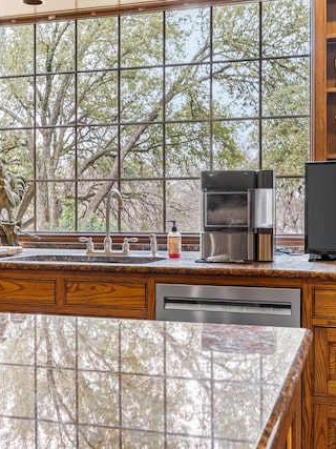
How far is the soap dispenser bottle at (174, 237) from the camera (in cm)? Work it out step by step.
Edge pixels: (174, 220), (174, 258)
Real span ≈ 19.6 cm
Span in pixels = 258 - 220 = 38 px
Focal length ≈ 570 px
Depth = focal length * real span / span in pixels = 570 * 19.6 / 38 = 294.0 cm
